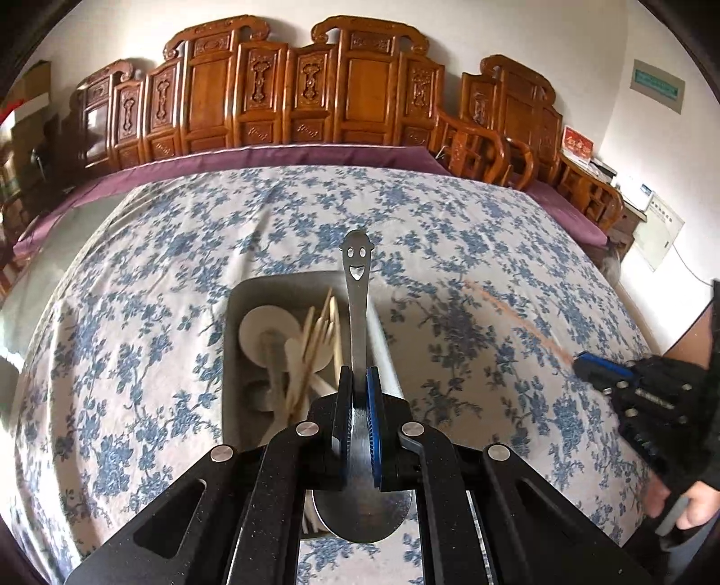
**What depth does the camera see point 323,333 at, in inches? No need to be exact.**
9 inches.

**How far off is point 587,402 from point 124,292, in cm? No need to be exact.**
61 centimeters.

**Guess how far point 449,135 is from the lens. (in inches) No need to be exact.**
37 inches.

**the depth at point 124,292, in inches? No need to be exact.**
11 inches.

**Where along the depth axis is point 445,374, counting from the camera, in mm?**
253 millimeters.

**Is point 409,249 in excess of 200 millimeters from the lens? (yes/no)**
Yes.

